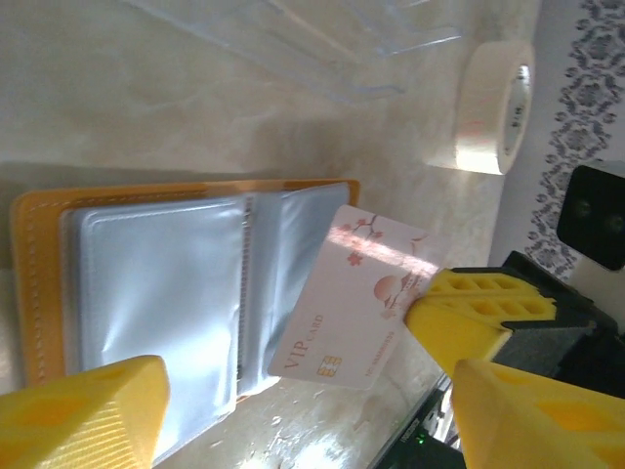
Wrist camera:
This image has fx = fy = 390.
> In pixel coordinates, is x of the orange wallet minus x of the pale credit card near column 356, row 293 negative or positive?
Negative.
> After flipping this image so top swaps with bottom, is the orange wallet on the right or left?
Left.
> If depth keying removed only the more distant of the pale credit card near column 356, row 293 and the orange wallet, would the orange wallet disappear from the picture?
No.
